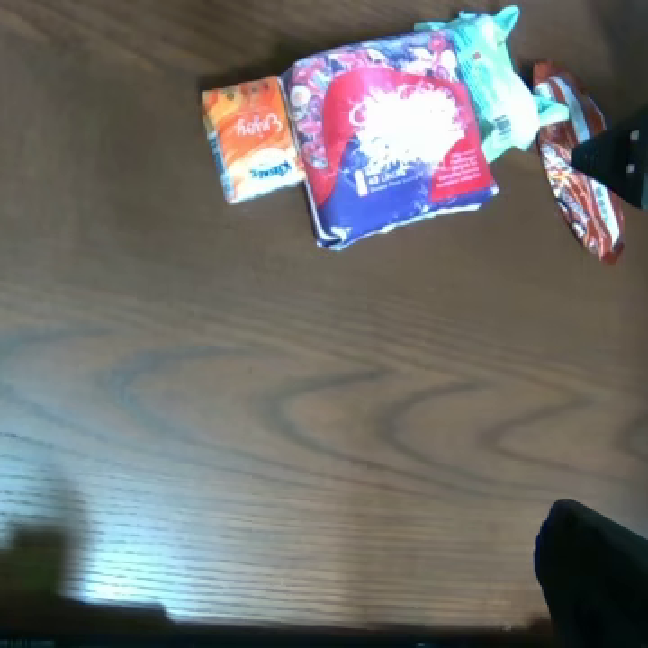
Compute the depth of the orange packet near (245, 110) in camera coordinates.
The depth is 38.5 centimeters.
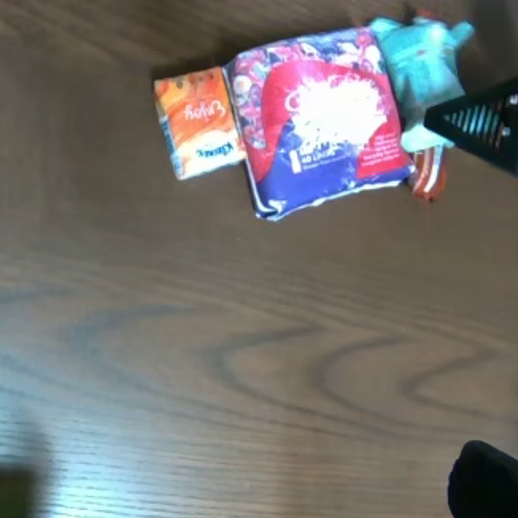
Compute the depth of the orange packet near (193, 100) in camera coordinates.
The depth is 38.5 centimeters.
